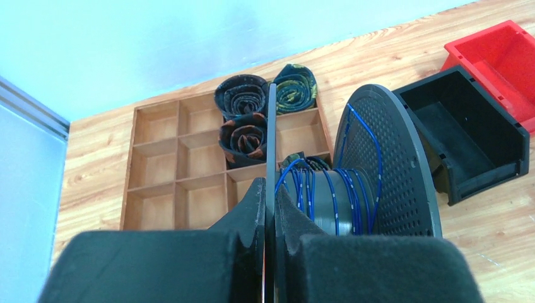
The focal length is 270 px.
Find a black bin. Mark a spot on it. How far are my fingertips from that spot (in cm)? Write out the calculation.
Where the fingertips would meet: pixel (271, 188), depth ≈ 14.9 cm
Black bin: pixel (474, 138), depth ≈ 43.5 cm
Forward = object depth - fingertip depth = 43.5 - 14.9 = 28.6 cm
Right of the fingertips ≈ 32.7 cm
Down from the fingertips ≈ -4.4 cm
Distance = √(forward² + right² + down²) = √(28.6² + 32.7² + (-4.4)²) = 43.7 cm
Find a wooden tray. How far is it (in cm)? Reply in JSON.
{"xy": [184, 189], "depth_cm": 46.4}
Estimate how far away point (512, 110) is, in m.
0.377
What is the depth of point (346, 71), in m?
0.547
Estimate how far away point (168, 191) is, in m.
0.466
